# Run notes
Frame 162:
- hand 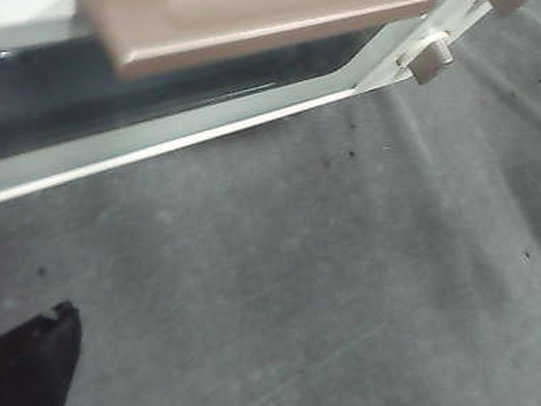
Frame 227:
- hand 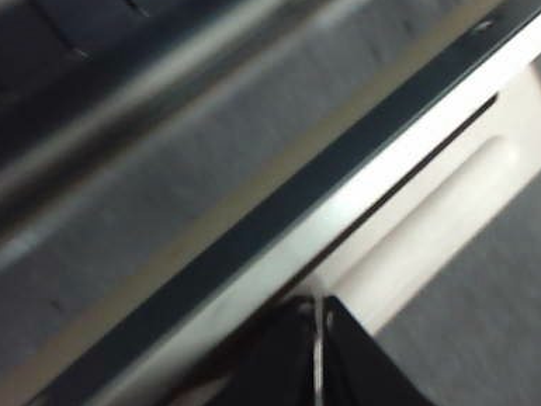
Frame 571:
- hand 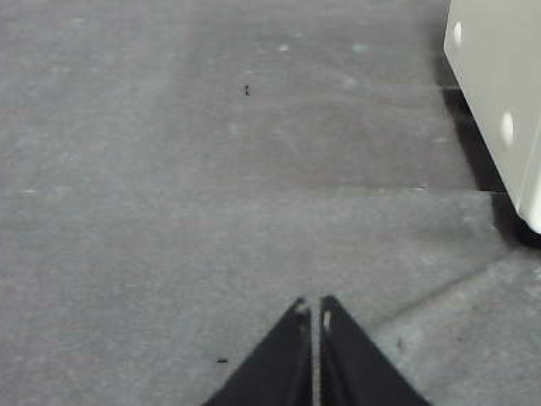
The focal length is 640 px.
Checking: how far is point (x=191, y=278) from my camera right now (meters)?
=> 0.303m.
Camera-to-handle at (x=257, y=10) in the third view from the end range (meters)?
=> 0.202m.
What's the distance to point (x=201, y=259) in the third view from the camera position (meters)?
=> 0.314m.
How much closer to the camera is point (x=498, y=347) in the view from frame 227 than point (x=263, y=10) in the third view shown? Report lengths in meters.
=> 0.286m.
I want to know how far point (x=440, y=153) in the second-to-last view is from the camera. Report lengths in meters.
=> 0.127m.
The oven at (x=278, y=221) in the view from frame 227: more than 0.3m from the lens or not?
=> No.
